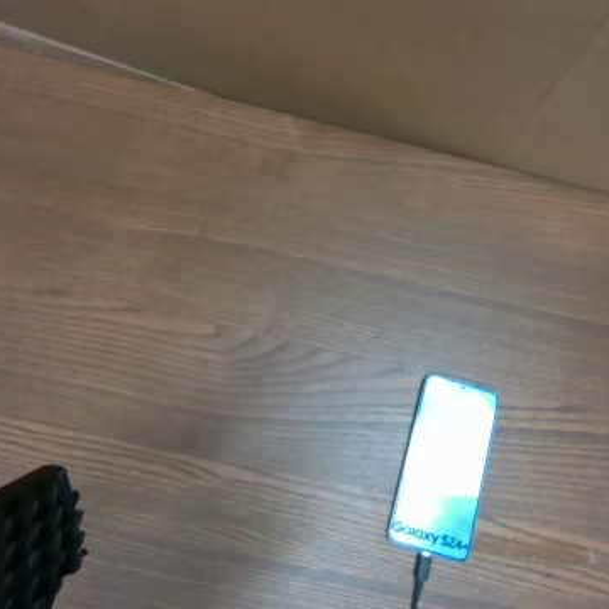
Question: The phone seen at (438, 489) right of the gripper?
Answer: Yes

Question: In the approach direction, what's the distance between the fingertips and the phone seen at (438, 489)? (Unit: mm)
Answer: 307 millimeters

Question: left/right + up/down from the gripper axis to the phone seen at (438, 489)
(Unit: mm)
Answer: 86 millimeters to the right, 301 millimeters down

